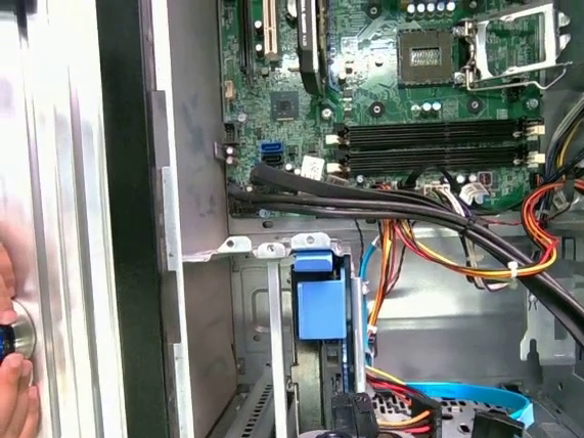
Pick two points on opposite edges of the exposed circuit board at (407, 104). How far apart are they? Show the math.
Actual span ~ 24.2 cm
Edge pixels: (224, 104), (539, 104)
Apparent span = 539 - 224 = 315 px
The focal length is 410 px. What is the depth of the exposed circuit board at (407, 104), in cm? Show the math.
Depth = focal length * actual span / apparent span = 410 * 24.2 / 315 = 31.5 cm
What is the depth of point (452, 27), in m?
0.30
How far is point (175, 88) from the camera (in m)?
0.24
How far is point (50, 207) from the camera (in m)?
0.35
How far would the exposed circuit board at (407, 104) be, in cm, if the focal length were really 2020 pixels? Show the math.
Depth = focal length * actual span / apparent span = 2020 * 24.2 / 315 = 155.2 cm
